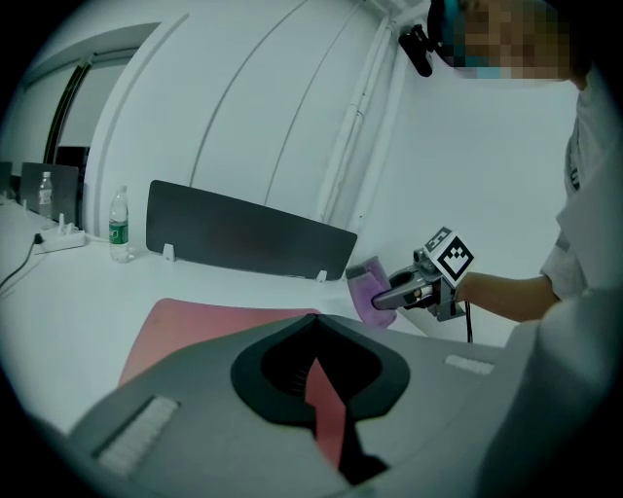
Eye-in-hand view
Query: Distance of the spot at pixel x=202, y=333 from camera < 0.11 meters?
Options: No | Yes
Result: No
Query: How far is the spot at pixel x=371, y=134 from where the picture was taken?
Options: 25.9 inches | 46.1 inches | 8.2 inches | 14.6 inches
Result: 25.9 inches
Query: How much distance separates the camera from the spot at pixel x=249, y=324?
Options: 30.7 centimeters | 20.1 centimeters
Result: 30.7 centimeters
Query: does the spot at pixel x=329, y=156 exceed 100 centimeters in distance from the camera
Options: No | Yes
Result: No
